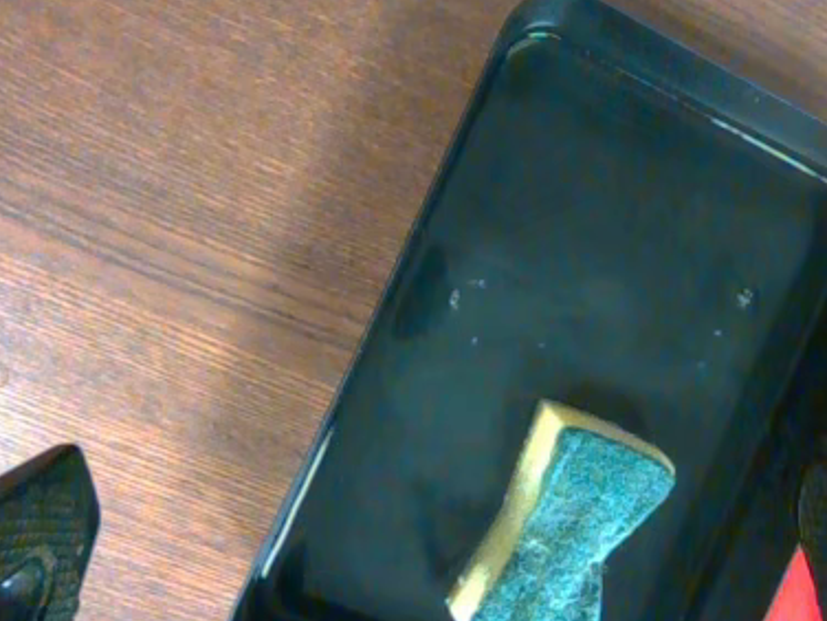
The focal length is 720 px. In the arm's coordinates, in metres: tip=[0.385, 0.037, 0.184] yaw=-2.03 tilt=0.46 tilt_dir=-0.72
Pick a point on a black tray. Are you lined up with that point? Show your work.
Black tray: at (671, 245)
Spot straight below the gripper: (385, 308)
Gap right in the image ≈ 0.119 m
Gap up in the image ≈ 0.025 m
Image right, in the arm's axes = (cos(yaw), sin(yaw)) = (cos(-2.03), sin(-2.03)) = (-0.443, -0.896)
Image up, in the arm's axes = (-sin(yaw), cos(yaw)) = (0.896, -0.443)
Move = gap right · image right + gap up · image up = 0.119 · (-0.443, -0.896) + 0.025 · (0.896, -0.443) = (-0.030, -0.118) m
Target = tip + move = (0.385, 0.037) + (-0.030, -0.118) = (0.355, -0.081) m
Length of the move = √((-0.030)² + (-0.118)²) = 0.122 m
Lined up (within 0.02 m)? 0.122 ≥ 0.02, so no
